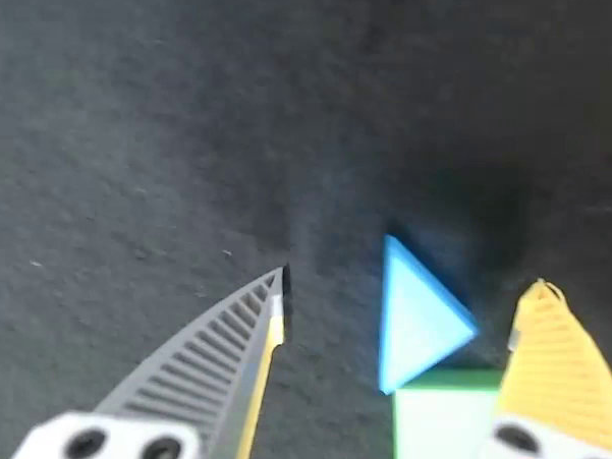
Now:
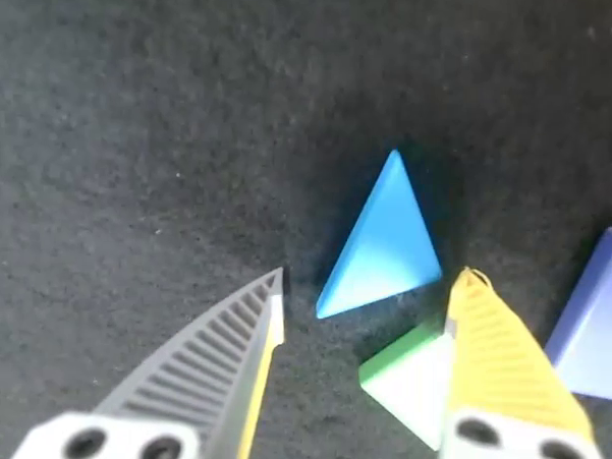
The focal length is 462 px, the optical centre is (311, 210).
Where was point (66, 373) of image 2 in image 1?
[70, 380]
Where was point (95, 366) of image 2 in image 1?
[98, 380]
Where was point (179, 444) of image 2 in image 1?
on the gripper
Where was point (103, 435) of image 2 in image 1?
on the gripper
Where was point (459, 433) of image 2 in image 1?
on the gripper
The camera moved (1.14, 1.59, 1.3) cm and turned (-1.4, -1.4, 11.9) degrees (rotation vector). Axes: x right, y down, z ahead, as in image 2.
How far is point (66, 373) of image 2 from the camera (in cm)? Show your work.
Same point in image 1: (70, 380)
Lens distortion: small
Without the rotation = (70, 380) rotated by (1.4, 1.4, -11.9) degrees = (124, 409)
Shift in x = 124 - 66 = 58 px
Pixels from centre = 124 - 311 = -187 px
Depth = (focal length × move right - pixels from centre × move ahead) / shift = (462 × 1.14 - (-187) × 1.3) / 58 = (526.68 - (-243.1)) / 58 = 769.78 / 58 = 13.3 cm
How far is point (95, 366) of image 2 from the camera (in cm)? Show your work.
Same point in image 1: (98, 380)
Lens distortion: small
Without the rotation = (98, 380) rotated by (1.4, 1.4, -11.9) degrees = (151, 404)
Shift in x = 151 - 95 = 56 px
Pixels from centre = 151 - 311 = -160 px
Depth = (focal length × move right - pixels from centre × move ahead) / shift = (462 × 1.14 - (-160) × 1.3) / 56 = (526.68 - (-208)) / 56 = 734.68 / 56 = 13.1 cm
